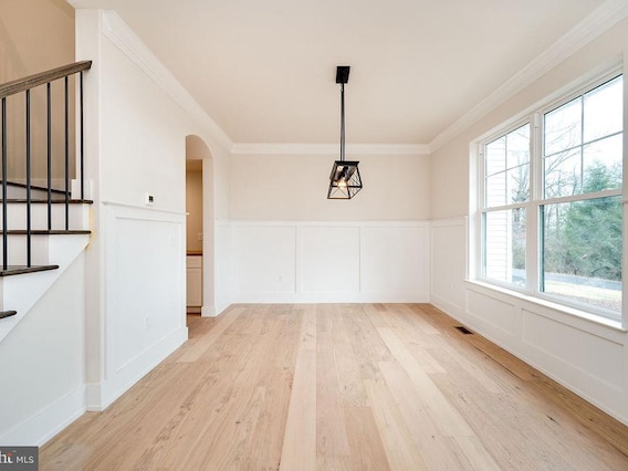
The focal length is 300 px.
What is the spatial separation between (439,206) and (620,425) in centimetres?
338

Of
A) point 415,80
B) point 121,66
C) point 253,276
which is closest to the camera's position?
point 121,66

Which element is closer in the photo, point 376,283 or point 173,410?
point 173,410

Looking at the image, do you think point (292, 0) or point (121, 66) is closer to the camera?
point (292, 0)

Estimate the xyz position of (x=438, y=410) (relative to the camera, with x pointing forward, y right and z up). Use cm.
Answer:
(200, 84, -118)

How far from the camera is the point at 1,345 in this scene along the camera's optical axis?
1.51 metres

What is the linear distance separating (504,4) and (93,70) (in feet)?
9.04

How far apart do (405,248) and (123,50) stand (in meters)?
4.44

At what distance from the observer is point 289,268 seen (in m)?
5.07

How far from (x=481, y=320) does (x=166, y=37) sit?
4.15 m

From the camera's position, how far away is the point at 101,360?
81.3 inches

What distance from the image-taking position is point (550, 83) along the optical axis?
249cm

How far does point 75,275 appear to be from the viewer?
1966 mm

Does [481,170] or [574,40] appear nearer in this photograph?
[574,40]

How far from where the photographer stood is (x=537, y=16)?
2.03 meters

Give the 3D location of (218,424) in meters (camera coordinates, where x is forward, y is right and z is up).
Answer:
(1.88, -0.60, -1.18)

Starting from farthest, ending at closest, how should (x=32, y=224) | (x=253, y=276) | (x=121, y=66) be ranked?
1. (x=253, y=276)
2. (x=121, y=66)
3. (x=32, y=224)

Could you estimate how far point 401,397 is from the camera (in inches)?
85.2

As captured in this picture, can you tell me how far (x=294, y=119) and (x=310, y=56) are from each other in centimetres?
143

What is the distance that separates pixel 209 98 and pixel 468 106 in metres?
2.99

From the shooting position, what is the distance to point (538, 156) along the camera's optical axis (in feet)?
9.01

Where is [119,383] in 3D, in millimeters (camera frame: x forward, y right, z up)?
(2221, -1433, -1091)

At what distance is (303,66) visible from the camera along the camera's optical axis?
264cm
